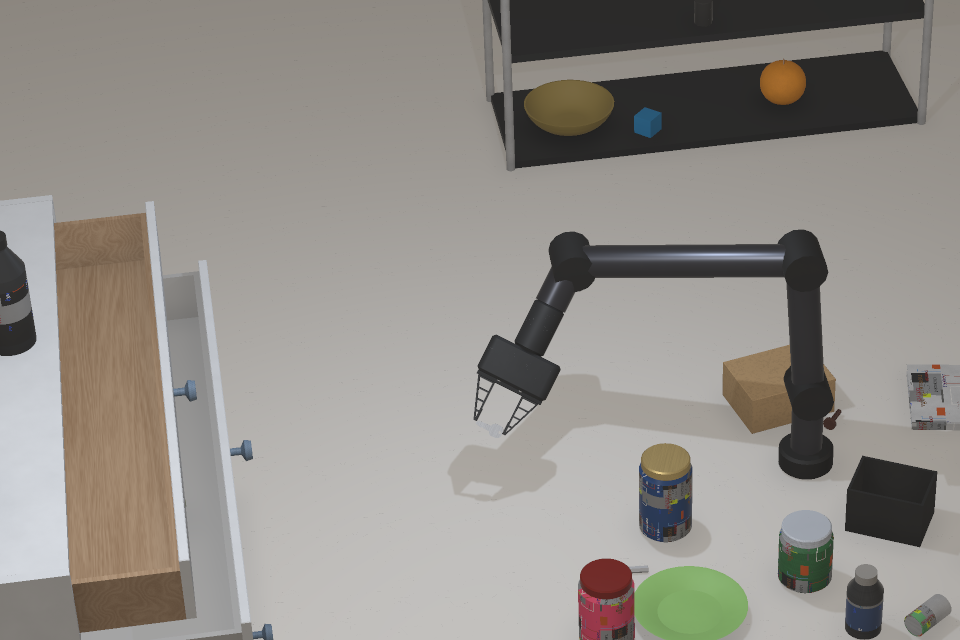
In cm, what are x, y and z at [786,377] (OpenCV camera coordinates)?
(44.1, 8.3, 399.5)

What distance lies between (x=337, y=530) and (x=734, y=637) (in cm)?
60.4

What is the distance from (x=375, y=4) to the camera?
205.25 inches

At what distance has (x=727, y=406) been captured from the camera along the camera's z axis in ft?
13.72

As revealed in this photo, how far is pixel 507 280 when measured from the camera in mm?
4470

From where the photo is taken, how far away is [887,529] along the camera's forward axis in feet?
12.83

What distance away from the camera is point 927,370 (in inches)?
165.90

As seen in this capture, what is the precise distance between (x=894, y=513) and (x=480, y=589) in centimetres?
59.0

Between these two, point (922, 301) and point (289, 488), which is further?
point (922, 301)

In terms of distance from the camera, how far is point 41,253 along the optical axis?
142.71 inches

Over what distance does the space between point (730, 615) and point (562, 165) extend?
46.35 inches

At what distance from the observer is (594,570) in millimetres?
3716

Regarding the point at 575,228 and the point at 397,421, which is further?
the point at 575,228

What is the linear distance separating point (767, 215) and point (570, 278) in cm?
74.8

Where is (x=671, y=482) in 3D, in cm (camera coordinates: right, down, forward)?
(26.7, 22.7, 386.8)

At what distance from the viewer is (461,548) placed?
3.94 m

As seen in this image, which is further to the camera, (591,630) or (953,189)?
(953,189)
